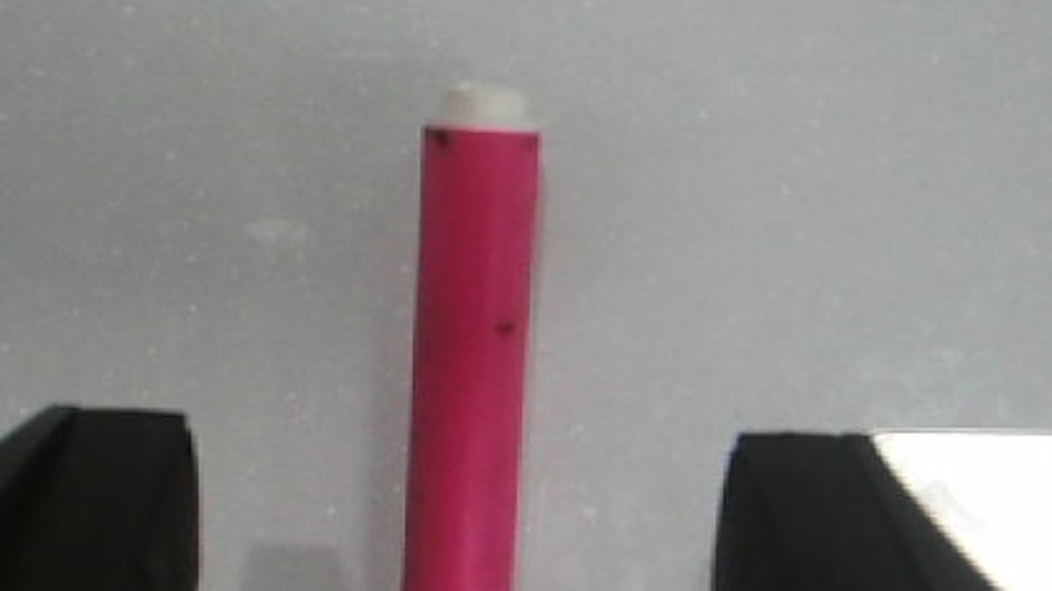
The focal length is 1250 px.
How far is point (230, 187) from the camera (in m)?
0.173
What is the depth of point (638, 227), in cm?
17.3
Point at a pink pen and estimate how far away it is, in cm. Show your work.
Pixel: (482, 146)
Edge pixels: (409, 486), (516, 491)
Size in pixels = √((516 - 409)² + (491 - 486)²) = 107 px
Physical size ≈ 1.4 cm
Distance from the camera = focal length · physical size / size in pixels = 1250 · 1.4 / 107 = 16.4 cm
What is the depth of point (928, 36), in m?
0.170
